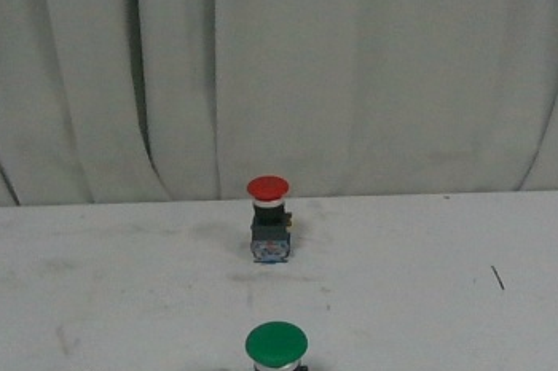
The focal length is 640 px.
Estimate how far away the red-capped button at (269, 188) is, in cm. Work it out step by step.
True size: about 3.6 cm
Edge pixels: (247, 188), (287, 188)
Size in pixels = 287 - 247 = 40 px
Depth = focal length * true size / size in pixels = 640 * 3.6 / 40 = 57.6 cm
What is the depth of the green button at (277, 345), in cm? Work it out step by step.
True size: about 3.7 cm
Edge pixels: (246, 345), (306, 345)
Size in pixels = 306 - 246 = 60 px
Depth = focal length * true size / size in pixels = 640 * 3.7 / 60 = 39.5 cm
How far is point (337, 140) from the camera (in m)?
0.671
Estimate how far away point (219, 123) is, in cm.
64.9
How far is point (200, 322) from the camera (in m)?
0.535
